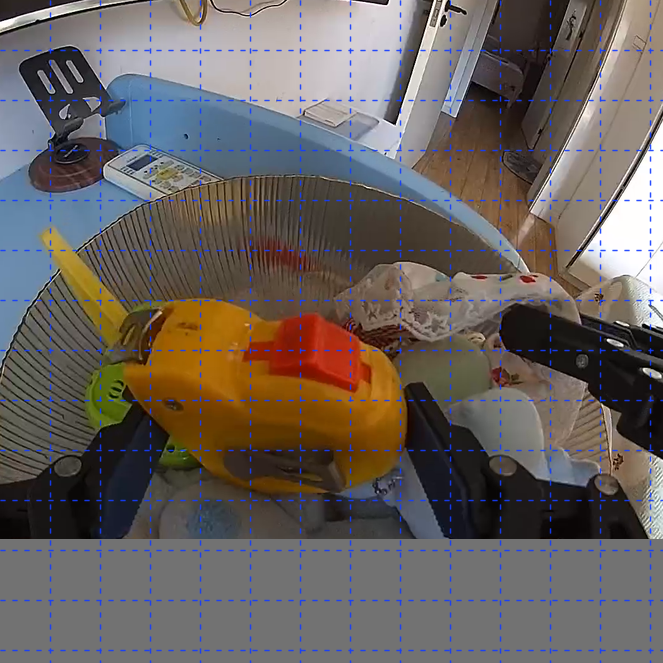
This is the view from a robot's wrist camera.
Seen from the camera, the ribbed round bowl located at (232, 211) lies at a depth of 8.6 inches.
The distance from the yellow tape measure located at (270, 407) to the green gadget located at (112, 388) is 3.6 inches.
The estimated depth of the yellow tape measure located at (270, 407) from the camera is 3.2 inches.
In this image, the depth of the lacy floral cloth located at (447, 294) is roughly 5.4 inches.
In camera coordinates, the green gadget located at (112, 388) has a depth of 5.3 inches.
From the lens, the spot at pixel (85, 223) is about 10.1 inches away.
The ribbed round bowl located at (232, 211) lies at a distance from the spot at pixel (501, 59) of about 184.1 inches.
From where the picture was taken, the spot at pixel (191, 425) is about 3.5 inches away.
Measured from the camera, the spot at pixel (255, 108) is 10.7 inches away.
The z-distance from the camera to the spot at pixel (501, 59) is 145.0 inches.
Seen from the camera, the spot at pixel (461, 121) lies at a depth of 117.4 inches.
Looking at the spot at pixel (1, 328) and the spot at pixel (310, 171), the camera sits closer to the spot at pixel (1, 328).
